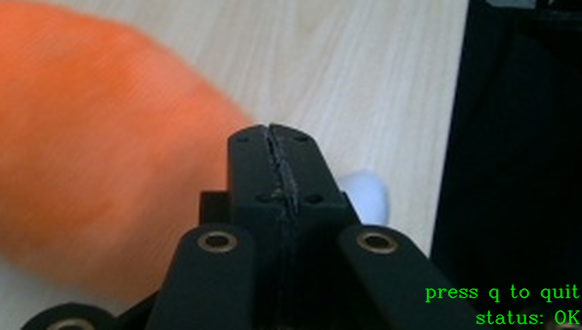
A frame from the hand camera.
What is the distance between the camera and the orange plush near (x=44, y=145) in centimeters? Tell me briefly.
The orange plush near (x=44, y=145) sits 12.4 cm from the camera.
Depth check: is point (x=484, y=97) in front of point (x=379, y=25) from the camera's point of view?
Nope.
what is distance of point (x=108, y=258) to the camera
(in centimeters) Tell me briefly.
Looking through the camera, point (x=108, y=258) is about 11.4 cm away.
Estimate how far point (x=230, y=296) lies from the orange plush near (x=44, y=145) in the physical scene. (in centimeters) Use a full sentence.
The distance separating the orange plush near (x=44, y=145) and point (x=230, y=296) is roughly 9.0 cm.
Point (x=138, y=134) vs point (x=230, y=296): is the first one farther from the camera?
Yep.
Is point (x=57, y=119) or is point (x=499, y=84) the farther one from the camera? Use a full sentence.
In terms of distance to the camera, between point (x=57, y=119) and point (x=499, y=84) the larger belongs to point (x=499, y=84).
